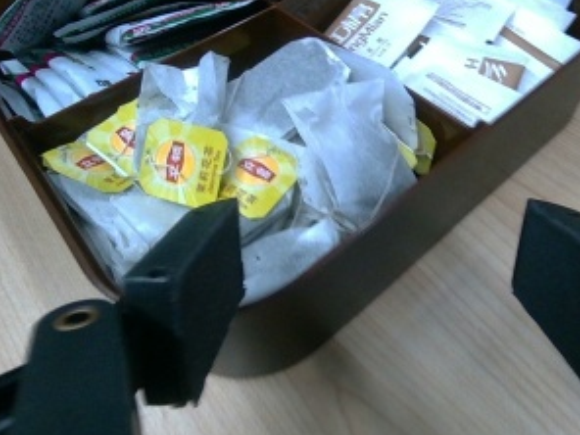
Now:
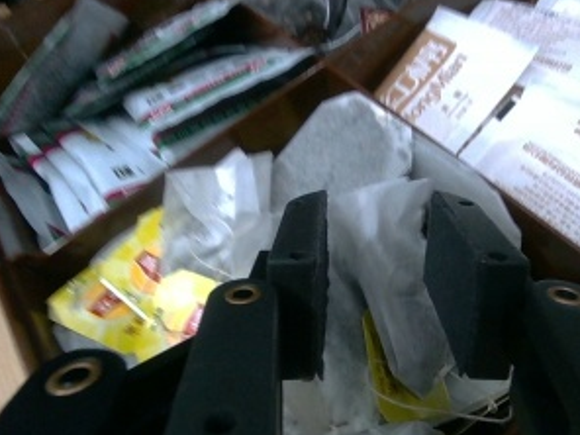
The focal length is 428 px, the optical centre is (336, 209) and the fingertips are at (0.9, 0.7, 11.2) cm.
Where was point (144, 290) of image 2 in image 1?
[121, 153]
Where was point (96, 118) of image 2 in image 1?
[80, 50]
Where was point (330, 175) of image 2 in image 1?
[280, 91]
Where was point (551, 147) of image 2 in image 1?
[447, 76]
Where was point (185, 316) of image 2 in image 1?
[165, 152]
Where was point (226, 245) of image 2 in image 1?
[189, 117]
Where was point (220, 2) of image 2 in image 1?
out of view
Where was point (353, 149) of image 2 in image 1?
[303, 74]
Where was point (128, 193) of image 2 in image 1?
[110, 85]
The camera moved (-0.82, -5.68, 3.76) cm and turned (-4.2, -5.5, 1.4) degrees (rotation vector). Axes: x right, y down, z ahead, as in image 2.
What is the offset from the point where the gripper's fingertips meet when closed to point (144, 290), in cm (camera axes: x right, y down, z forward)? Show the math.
Same point in image 1: (121, 153)
Lens distortion: small
Without the rotation = (121, 153) rotated by (4.2, 5.5, -1.4) degrees = (166, 128)
Disparity in y = 128 − 290 = -162 px
Pixels from centre = 128 − 209 = -81 px
Depth = (focal length × move down − pixels from centre × move ahead) / disparity = (428 × (-5.68) − (-81) × 3.76) / (-162) = (-2431.04 − (-304.56)) / (-162) = -2126.48 / (-162) = 13.1 cm
Right of the camera = (x − centre x) × depth / focal length = (144 − 336) × 13.1 / 428 = -5.9 cm
Down from the camera = (y − centre y) × depth / focal length = (290 − 209) × 13.1 / 428 = 2.5 cm
From the fingertips = (right, down, depth) − fingertips = (-5.9, 2.5, 13.1) − (0.9, 0.7, 11.2) = (-6.8, 1.8, 1.9) cm
Would the fingertips close on that exact spot? no
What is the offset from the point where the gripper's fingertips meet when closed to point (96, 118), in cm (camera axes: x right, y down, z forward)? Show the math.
Same point in image 1: (80, 50)
Lens distortion: small
Without the rotation = (80, 50) rotated by (4.2, 5.5, -1.4) degrees = (122, 28)
Disparity in y = 28 − 118 = -90 px
Pixels from centre = 28 − 209 = -181 px
Depth = (focal length × move down − pixels from centre × move ahead) / disparity = (428 × (-5.68) − (-181) × 3.76) / (-90) = (-2431.04 − (-680.56)) / (-90) = -1750.48 / (-90) = 19.4 cm
Right of the camera = (x − centre x) × depth / focal length = (96 − 336) × 19.4 / 428 = -10.9 cm
Down from the camera = (y − centre y) × depth / focal length = (118 − 209) × 19.4 / 428 = -4.1 cm
From the fingertips = (right, down, depth) − fingertips = (-10.9, -4.1, 19.4) − (0.9, 0.7, 11.2) = (-11.8, -4.8, 8.2) cm
Would the fingertips close on that exact spot? no
